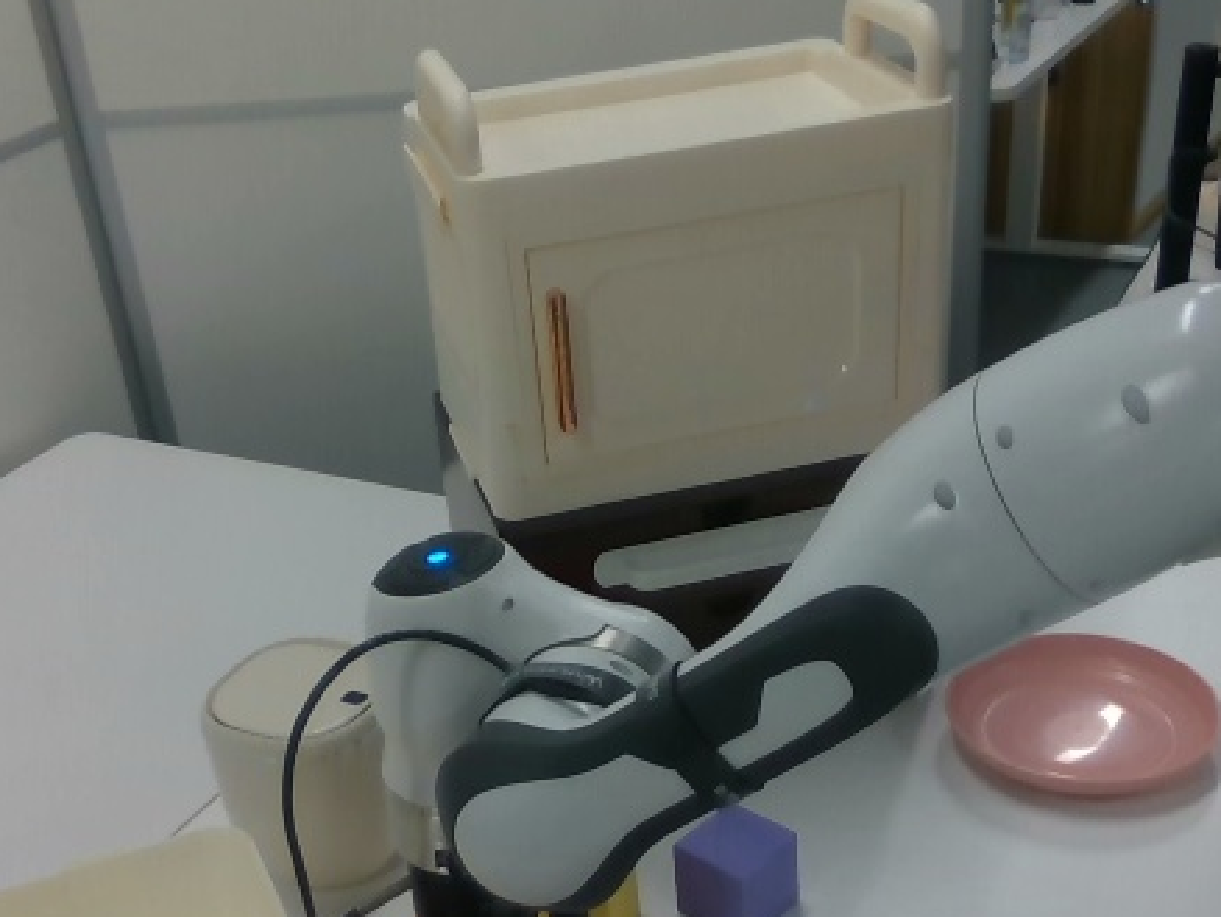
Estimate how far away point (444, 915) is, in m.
0.95
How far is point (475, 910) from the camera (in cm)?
94.4
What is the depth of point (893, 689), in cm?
70.1
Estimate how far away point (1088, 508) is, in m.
0.66
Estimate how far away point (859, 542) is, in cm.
70.1
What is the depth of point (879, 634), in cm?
69.0
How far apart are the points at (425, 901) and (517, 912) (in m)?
0.05
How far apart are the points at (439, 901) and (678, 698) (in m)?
0.28
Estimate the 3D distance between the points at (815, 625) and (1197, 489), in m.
0.15
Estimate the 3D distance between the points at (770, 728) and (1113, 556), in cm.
15.5
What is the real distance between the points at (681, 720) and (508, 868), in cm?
11.4
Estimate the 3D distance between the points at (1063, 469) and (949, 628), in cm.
8.0
